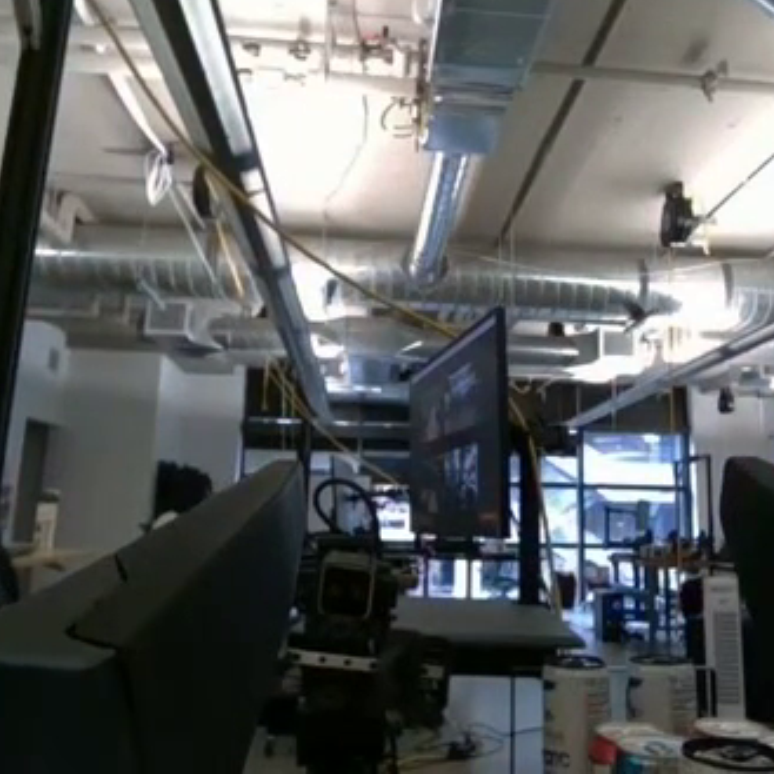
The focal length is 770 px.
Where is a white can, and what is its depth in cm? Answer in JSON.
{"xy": [579, 704], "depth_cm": 62.4}
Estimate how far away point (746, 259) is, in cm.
445.5
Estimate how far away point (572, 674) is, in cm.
63.1
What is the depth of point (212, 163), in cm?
271.4
